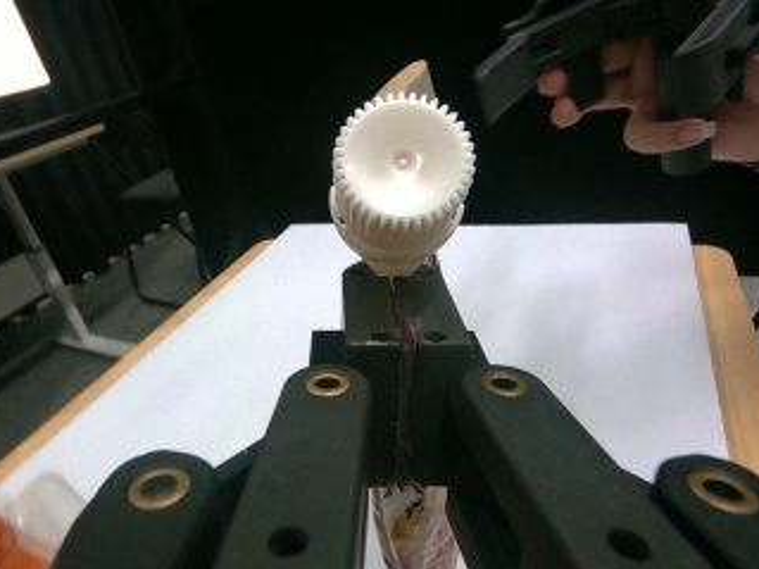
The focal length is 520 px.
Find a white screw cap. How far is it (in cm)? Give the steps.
Position in the image: (403, 189)
Edge pixels: (334, 184), (469, 184)
Apparent span = 469 − 334 = 135 px
Actual span ≈ 2.2 cm
Depth = focal length × actual span / apparent span = 520 × 2.2 / 135 = 8.5 cm
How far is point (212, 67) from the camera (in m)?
1.470
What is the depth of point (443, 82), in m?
1.219
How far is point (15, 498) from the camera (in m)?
0.268
